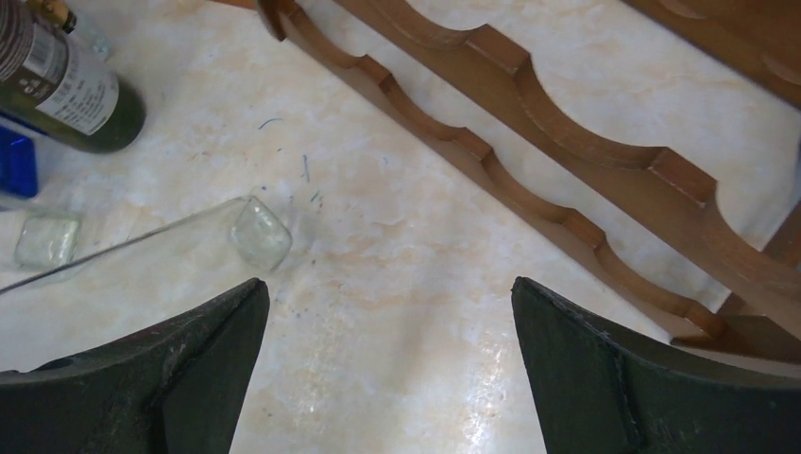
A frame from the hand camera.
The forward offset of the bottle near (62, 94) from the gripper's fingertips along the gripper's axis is 173 mm.
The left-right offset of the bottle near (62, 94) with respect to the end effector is 230 mm to the left.
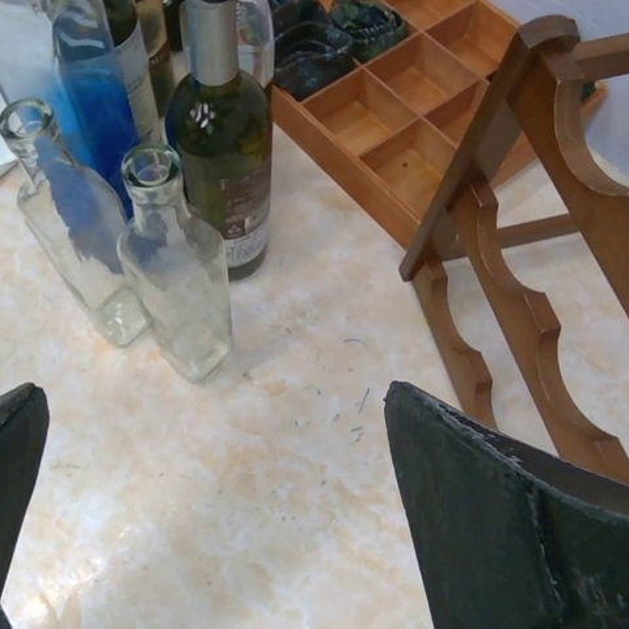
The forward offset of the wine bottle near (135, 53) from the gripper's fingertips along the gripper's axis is 359 mm.
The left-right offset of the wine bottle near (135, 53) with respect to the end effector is 69 mm to the left.
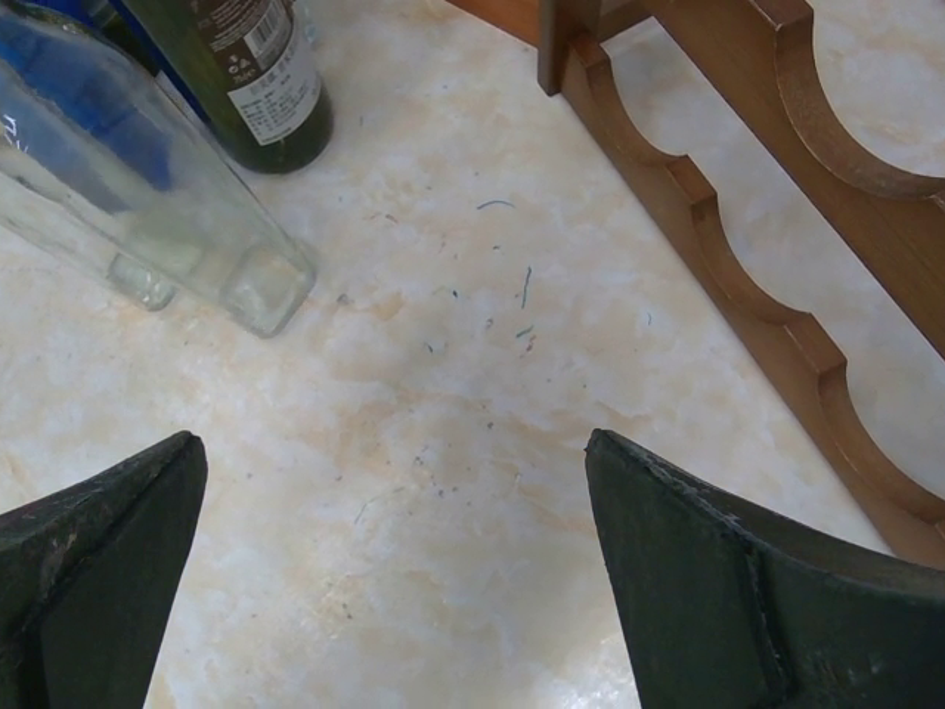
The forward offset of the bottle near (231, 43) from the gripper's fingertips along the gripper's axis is 220 mm.
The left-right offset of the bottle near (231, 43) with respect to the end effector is 79 mm to the left.
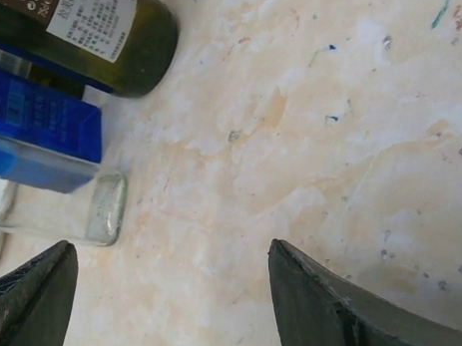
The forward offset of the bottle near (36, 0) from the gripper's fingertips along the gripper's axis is 150 mm.
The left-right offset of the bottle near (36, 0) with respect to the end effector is 77 mm to the left.
